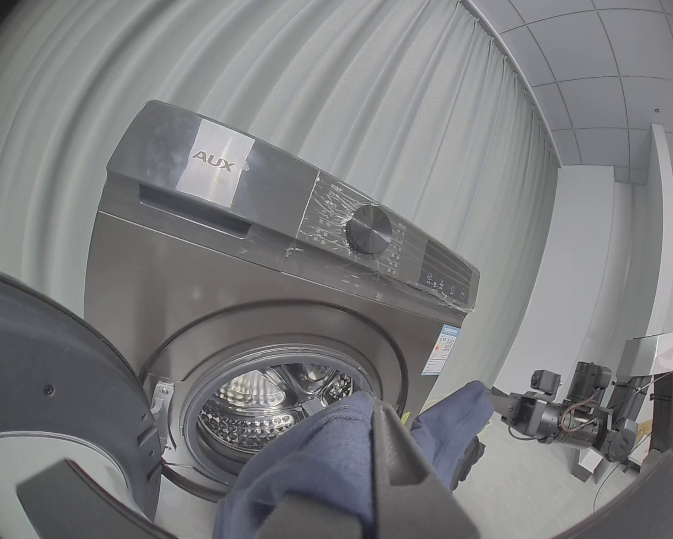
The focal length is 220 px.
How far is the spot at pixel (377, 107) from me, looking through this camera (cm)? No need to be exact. 82 cm
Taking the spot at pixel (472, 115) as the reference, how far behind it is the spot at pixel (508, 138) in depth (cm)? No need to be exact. 18 cm
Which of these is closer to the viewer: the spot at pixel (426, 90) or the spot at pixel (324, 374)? the spot at pixel (324, 374)
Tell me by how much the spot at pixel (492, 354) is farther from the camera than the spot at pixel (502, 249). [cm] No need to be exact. 28 cm
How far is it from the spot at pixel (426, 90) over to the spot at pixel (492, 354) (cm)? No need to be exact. 214 cm
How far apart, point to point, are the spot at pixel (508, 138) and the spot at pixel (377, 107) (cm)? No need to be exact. 122 cm
